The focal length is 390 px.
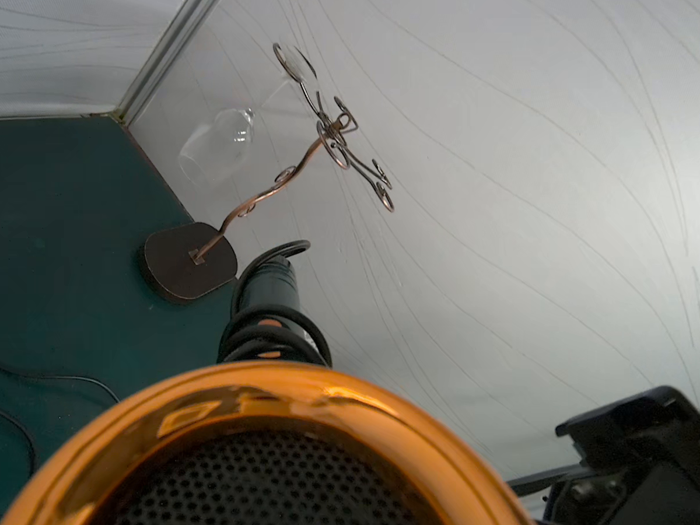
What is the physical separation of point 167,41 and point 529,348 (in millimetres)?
800

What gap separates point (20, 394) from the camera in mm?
320

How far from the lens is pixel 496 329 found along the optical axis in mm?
745

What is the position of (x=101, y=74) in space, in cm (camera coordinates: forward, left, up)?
(59.0, 41.4, 29.6)

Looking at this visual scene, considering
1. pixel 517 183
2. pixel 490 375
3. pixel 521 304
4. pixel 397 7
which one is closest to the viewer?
pixel 397 7

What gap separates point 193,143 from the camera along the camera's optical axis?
0.459 m

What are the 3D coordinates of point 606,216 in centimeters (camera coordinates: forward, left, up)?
(66.5, -35.4, 5.9)

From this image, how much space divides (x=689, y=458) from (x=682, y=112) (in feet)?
1.837

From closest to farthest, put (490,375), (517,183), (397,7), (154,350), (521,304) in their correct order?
1. (154,350)
2. (397,7)
3. (517,183)
4. (521,304)
5. (490,375)

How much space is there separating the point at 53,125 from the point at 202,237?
0.922 ft

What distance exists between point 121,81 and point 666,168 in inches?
33.21

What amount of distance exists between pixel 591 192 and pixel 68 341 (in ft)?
2.389

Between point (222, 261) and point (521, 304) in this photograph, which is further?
point (521, 304)

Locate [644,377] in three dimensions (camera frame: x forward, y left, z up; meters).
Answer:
(0.731, -0.447, -0.172)

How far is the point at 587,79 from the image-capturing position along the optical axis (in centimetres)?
61.7

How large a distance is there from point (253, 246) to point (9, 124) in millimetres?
439

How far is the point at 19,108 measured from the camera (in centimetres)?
48.6

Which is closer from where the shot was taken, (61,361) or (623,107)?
(61,361)

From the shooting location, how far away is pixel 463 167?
26.43 inches

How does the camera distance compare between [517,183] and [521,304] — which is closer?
[517,183]

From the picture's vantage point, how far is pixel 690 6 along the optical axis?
58.1 cm

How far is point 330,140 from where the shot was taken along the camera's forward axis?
0.548m

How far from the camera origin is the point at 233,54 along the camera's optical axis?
666 mm
